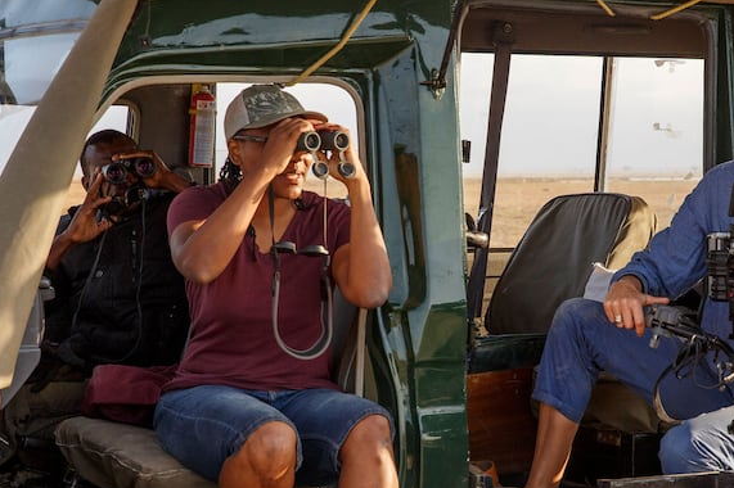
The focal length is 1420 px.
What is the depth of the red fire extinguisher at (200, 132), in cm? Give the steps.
Endpoints: (203, 85), (202, 168)
Physical size ~ 30.3 cm
Size in the image = sqrt((203 - 202)**2 + (168 - 85)**2) = 83 px
Distance = focal length * physical size / size in the image = 1420 * 30.3 / 83 = 518.4 cm
